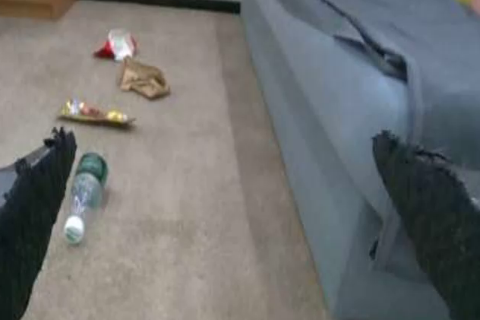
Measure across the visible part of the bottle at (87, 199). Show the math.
Actual span ≈ 5.2 cm
Edge pixels: (71, 195), (99, 202)
Span in the image = sqrt((99 - 71)^2 + (202 - 195)^2) = 29 px
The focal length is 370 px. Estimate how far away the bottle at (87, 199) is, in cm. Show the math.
Distance = focal length * actual span / span in the image = 370 * 5.2 / 29 = 66.3 cm
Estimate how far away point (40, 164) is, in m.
0.092
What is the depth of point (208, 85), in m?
1.191
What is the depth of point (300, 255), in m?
0.663
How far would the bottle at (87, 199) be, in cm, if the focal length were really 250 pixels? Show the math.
Distance = focal length * actual span / span in the image = 250 * 5.2 / 29 = 44.8 cm
